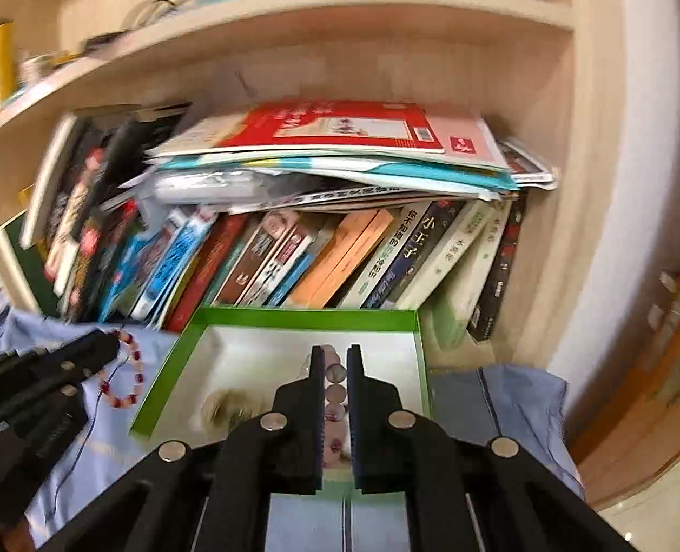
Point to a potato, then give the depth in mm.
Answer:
potato not visible
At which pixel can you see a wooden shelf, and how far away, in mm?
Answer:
548,255, 266 mm
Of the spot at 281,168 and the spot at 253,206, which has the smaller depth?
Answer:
spot at 281,168
